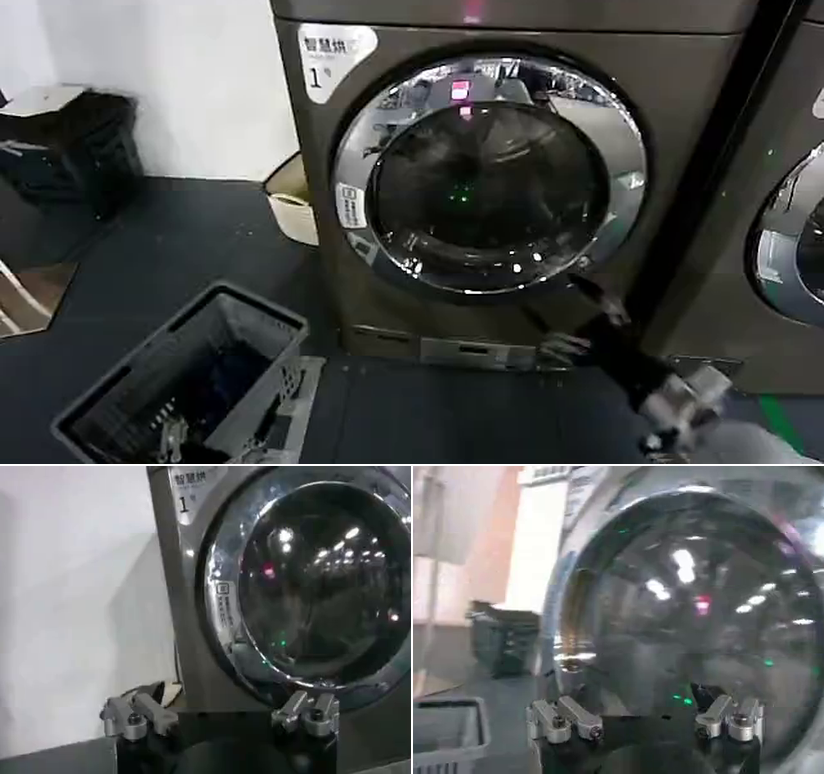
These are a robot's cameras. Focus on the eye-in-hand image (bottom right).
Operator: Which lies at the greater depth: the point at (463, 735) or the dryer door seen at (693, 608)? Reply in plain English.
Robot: The more distant is the point at (463, 735).
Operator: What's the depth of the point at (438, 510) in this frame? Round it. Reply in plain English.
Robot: The point at (438, 510) sits about 54 inches away.
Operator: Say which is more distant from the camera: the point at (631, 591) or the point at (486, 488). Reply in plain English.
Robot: Probably the point at (486, 488).
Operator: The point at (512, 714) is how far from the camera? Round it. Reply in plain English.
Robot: Depth: 48 inches.
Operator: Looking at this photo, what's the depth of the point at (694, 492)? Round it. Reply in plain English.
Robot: I'd estimate 16 inches.
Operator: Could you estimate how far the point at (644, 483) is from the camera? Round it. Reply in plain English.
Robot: Maybe 18 inches.
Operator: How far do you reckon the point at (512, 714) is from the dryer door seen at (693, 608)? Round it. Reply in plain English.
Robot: Best guess: 41 inches.
